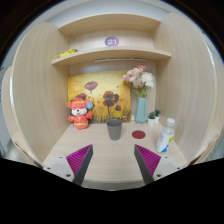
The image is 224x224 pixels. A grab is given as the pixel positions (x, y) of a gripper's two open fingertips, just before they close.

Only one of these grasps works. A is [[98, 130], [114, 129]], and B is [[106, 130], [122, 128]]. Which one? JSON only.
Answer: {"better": "B", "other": "slips"}

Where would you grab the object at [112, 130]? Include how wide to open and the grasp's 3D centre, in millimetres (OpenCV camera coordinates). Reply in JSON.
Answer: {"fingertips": [[106, 130], [123, 129]], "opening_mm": 90, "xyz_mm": [15, 100, 467]}

